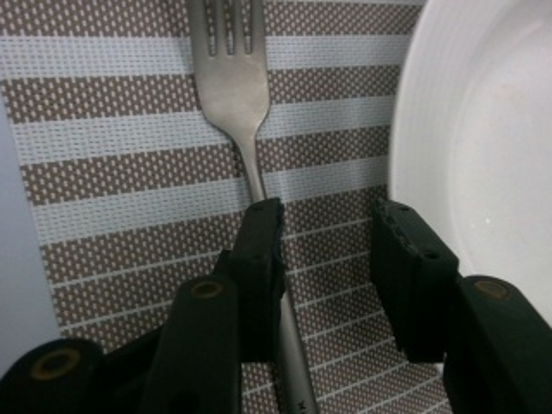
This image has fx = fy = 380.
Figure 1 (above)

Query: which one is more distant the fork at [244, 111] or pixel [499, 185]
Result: For the fork at [244, 111] versus pixel [499, 185], the deeper object is pixel [499, 185].
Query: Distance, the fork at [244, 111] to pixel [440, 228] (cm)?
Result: Measured point to point, the fork at [244, 111] and pixel [440, 228] are 7.4 cm apart.
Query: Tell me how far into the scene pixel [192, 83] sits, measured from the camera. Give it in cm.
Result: The z-distance from the camera to pixel [192, 83] is 11.8 cm.
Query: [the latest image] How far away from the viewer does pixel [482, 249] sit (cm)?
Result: Relative to the camera, pixel [482, 249] sits at a depth of 15.6 cm.
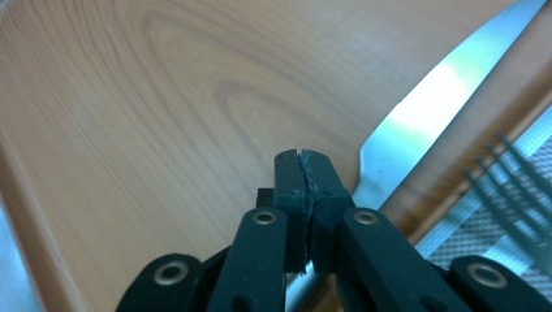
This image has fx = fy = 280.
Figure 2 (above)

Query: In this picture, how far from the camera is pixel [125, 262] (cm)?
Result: The camera's distance to pixel [125, 262] comes out to 14.5 cm.
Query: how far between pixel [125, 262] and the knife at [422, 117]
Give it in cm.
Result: The direct distance between pixel [125, 262] and the knife at [422, 117] works out to 15.6 cm.
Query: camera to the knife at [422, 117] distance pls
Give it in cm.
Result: The distance from the camera to the knife at [422, 117] is 11.3 cm.
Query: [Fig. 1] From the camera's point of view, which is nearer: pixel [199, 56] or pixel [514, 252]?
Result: Of pixel [199, 56] and pixel [514, 252], the shallower in depth is pixel [199, 56].
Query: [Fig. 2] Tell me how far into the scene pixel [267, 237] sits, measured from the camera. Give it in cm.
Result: Looking through the camera, pixel [267, 237] is about 6.2 cm away.
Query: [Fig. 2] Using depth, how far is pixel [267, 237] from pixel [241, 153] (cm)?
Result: The straight-line distance between pixel [267, 237] and pixel [241, 153] is 8.1 cm.
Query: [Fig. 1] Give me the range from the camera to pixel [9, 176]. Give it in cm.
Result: The camera is separated from pixel [9, 176] by 10.5 cm.
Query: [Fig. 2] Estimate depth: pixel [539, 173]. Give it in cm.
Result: The scene depth at pixel [539, 173] is 10.1 cm.
